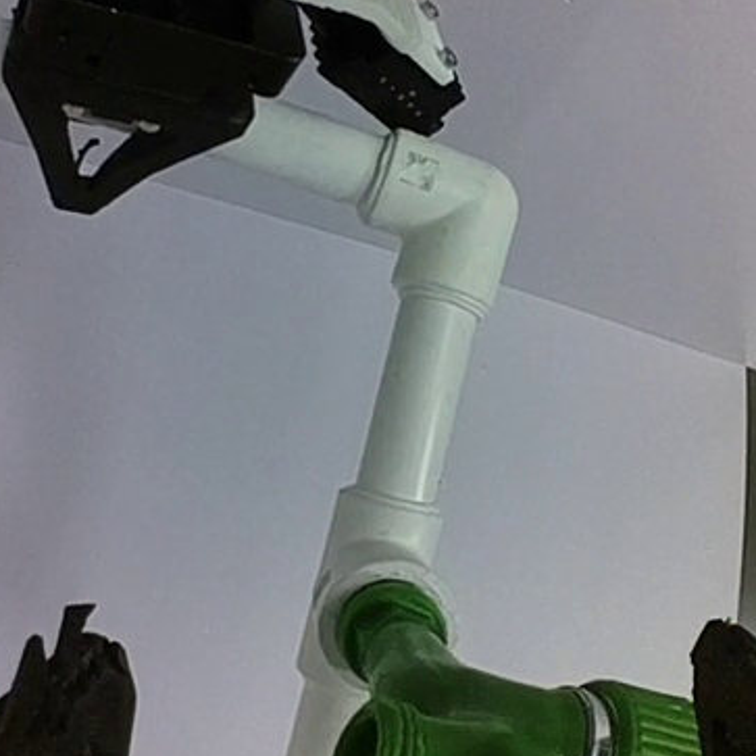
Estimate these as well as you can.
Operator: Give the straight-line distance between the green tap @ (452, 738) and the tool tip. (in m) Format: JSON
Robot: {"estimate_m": 0.029}
